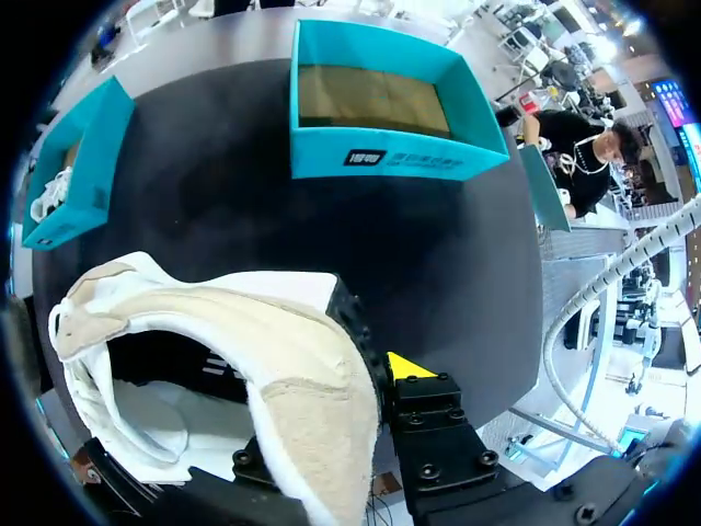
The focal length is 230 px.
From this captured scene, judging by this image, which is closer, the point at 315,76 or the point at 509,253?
the point at 315,76

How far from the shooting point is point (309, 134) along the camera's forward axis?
225 mm

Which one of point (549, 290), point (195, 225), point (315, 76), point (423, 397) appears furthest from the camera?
point (549, 290)

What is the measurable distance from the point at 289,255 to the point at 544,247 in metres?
2.319

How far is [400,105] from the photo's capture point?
1.342 ft

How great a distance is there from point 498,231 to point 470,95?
0.331m

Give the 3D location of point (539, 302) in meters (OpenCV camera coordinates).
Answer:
(0.532, 0.103, 0.558)

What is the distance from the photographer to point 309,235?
357 mm

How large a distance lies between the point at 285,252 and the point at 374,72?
1.497ft

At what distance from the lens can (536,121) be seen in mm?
757

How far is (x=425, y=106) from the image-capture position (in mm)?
431

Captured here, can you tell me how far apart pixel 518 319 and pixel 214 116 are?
33.56 inches

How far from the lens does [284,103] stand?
33.9cm

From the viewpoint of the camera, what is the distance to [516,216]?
0.522m

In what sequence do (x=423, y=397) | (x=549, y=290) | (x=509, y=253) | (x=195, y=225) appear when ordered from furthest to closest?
1. (x=549, y=290)
2. (x=509, y=253)
3. (x=195, y=225)
4. (x=423, y=397)

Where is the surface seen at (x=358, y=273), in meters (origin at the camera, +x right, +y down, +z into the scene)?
(-0.012, 0.006, 0.381)

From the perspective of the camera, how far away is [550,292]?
181.5 centimetres

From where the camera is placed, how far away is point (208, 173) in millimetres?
300

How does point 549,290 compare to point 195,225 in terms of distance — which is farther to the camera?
point 549,290

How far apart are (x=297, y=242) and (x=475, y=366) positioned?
46.8cm

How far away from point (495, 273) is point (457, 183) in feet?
0.744

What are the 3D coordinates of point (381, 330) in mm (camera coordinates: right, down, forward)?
(27, 106, 392)
